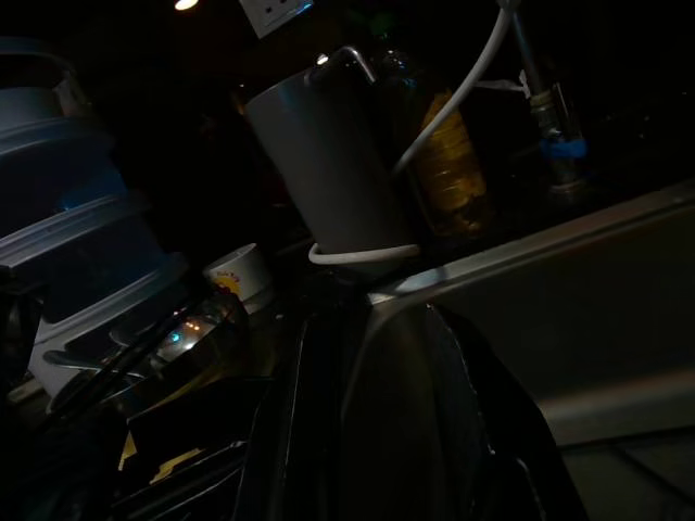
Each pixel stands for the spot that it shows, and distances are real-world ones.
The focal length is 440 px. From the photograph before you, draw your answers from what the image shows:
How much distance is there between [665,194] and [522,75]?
0.186m

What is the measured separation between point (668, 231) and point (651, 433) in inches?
8.02

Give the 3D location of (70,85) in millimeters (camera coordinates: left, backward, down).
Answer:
(358, -556, -217)

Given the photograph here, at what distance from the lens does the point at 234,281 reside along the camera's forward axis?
587 millimetres

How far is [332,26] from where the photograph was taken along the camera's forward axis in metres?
0.523

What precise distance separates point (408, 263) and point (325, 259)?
0.101 m

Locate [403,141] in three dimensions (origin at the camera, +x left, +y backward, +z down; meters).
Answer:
(-0.067, -0.532, -0.137)

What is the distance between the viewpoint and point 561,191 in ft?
1.611

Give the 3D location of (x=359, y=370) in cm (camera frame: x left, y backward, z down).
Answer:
(-1.1, -41.2, 11.1)

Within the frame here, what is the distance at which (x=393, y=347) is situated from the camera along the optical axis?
46.5 centimetres

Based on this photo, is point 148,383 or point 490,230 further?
point 490,230

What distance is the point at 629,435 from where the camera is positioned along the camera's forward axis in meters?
0.443

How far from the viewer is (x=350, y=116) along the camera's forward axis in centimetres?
47.3

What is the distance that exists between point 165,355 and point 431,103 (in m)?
0.379

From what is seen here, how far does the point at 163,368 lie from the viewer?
31.6cm

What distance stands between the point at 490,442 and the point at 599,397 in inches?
19.88

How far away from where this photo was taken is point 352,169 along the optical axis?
48.1 cm

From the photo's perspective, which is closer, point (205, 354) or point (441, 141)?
point (205, 354)

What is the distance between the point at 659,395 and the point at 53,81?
0.807 m

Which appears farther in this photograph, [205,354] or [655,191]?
[655,191]

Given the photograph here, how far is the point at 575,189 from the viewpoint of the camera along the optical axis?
48.1 cm
